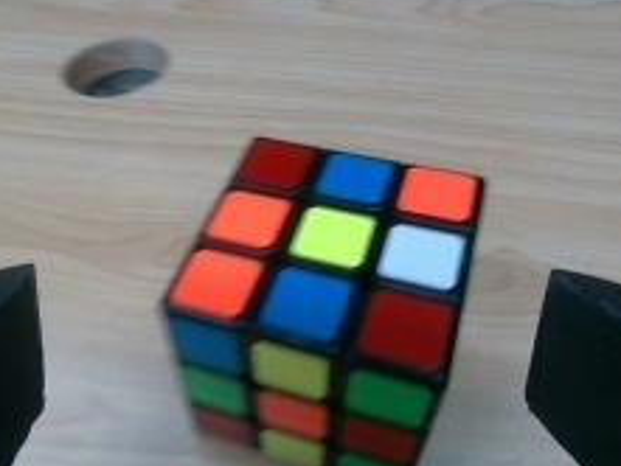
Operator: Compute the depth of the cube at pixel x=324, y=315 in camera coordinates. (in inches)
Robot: approximately 4.5 inches
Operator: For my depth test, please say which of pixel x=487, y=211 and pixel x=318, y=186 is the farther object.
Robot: pixel x=487, y=211
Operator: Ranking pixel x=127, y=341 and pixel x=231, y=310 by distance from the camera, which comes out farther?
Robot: pixel x=127, y=341
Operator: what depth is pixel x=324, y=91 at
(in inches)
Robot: approximately 10.4 inches
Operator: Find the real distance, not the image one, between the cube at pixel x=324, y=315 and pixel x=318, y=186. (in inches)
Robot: approximately 1.4 inches
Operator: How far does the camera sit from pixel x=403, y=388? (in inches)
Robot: approximately 4.4 inches
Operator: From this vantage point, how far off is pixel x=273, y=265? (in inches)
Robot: approximately 4.8 inches
